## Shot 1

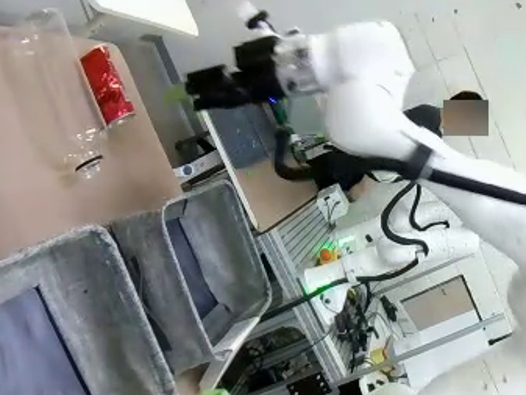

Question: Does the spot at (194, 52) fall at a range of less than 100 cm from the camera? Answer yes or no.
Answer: no

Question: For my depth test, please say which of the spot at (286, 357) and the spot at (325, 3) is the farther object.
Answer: I think the spot at (325, 3).

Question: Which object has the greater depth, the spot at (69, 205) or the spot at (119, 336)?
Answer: Farther: the spot at (69, 205)

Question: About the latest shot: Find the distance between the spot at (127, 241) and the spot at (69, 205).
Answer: Roughly 9.0 cm.

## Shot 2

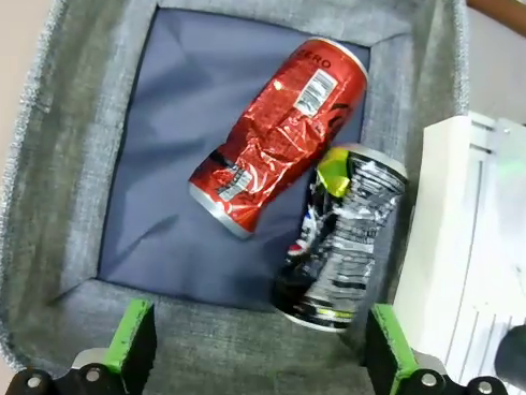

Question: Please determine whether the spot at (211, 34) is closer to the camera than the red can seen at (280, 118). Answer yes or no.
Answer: no

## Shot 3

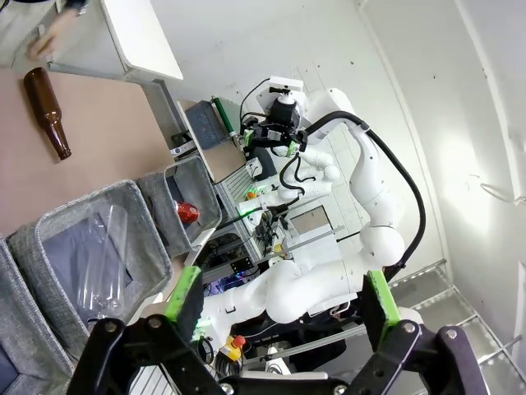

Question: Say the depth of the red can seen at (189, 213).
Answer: I'd estimate 85.1 cm.

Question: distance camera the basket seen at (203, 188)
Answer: Roughly 95.0 cm.

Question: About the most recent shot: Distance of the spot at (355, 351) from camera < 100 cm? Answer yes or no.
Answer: no

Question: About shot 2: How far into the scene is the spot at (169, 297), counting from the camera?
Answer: The camera is 24.8 cm from the spot at (169, 297).

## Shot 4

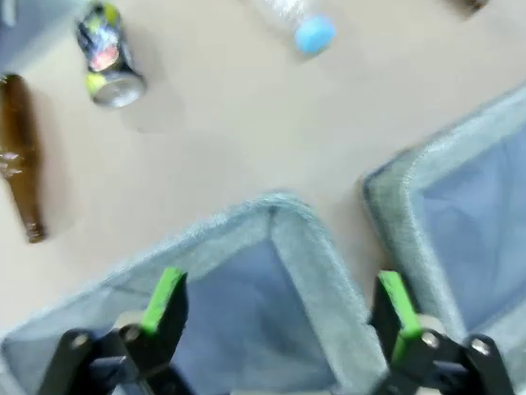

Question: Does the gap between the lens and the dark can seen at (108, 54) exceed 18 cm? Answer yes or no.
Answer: yes

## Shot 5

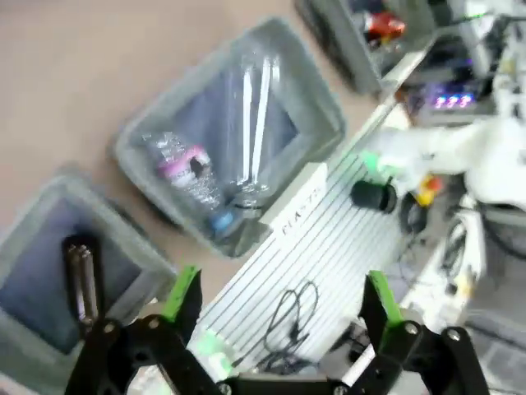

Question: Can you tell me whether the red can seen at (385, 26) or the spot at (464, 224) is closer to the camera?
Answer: Should be the red can seen at (385, 26).

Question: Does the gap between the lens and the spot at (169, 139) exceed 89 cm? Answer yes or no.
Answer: no

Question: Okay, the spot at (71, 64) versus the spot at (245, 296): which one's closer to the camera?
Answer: The spot at (71, 64).

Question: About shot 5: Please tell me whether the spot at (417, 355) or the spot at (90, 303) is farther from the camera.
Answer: The spot at (90, 303) is more distant.

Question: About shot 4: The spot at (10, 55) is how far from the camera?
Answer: The depth is 113.5 cm.

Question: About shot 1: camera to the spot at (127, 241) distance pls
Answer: Around 71.9 cm.

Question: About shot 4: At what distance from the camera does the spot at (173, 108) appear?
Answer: About 31.5 cm.

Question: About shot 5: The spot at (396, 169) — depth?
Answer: It's about 76.6 cm away.

